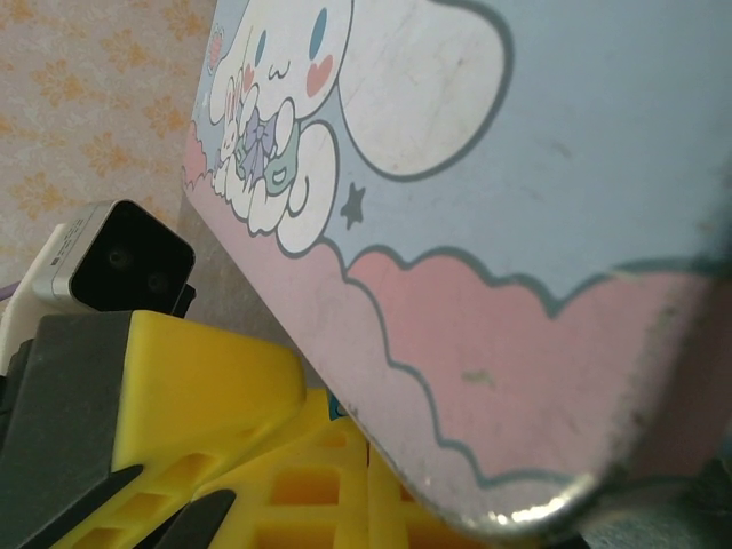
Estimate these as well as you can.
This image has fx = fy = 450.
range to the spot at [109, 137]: 58.6cm
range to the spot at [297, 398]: 10.0cm
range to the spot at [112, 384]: 8.9cm
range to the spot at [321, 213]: 7.0cm
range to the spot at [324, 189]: 7.0cm
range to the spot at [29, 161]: 54.1cm
